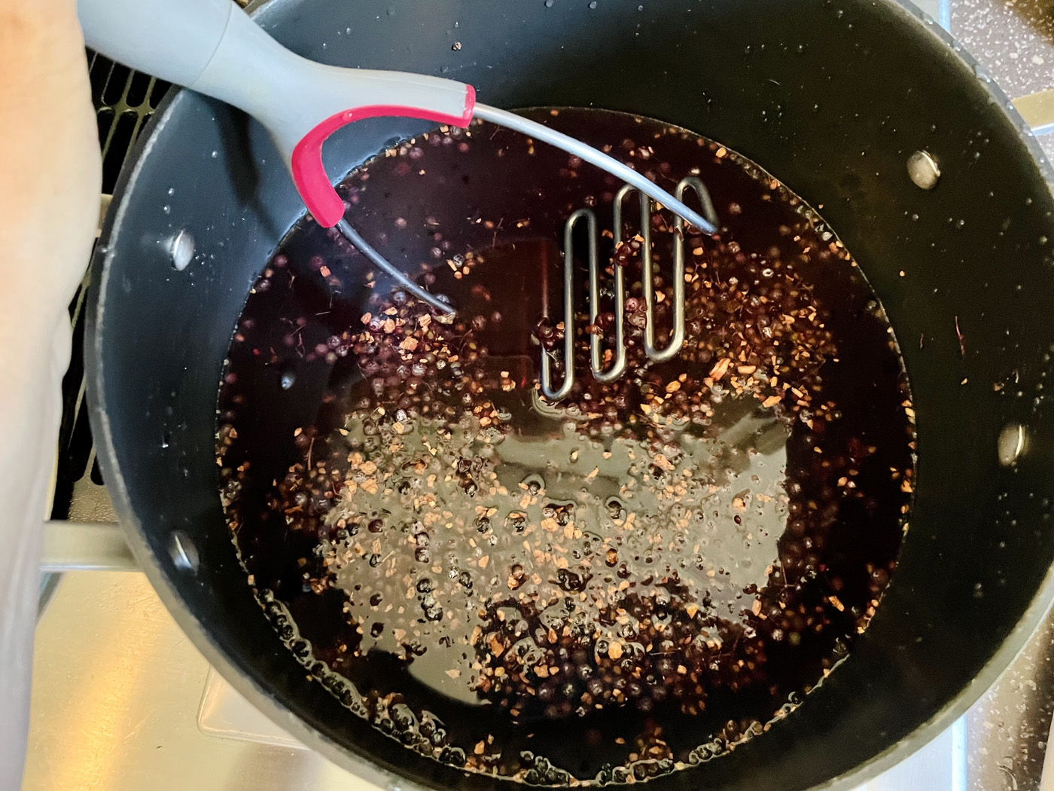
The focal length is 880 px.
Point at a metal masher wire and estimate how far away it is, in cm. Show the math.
Pixel: (621, 290)
Edges: (560, 400), (688, 176)
Span in pixels = √((688 − 560)² + (400 − 176)²) = 258 px
Actual span ≈ 8.7 cm
Depth = focal length × actual span ÷ span in pixels = 880 × 8.7 ÷ 258 = 29.7 cm
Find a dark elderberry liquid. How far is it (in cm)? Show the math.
Pixel: (581, 493)
Edges: (223, 398), (903, 514)
Span in pixels = √((903 − 223)² + (514 − 398)²) = 690 px
Actual span ≈ 23.0 cm
Depth = focal length × actual span ÷ span in pixels = 880 × 23.0 ÷ 690 = 29.3 cm
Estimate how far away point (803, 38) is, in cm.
27.1
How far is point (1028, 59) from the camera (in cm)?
29.7
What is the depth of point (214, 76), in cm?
22.5
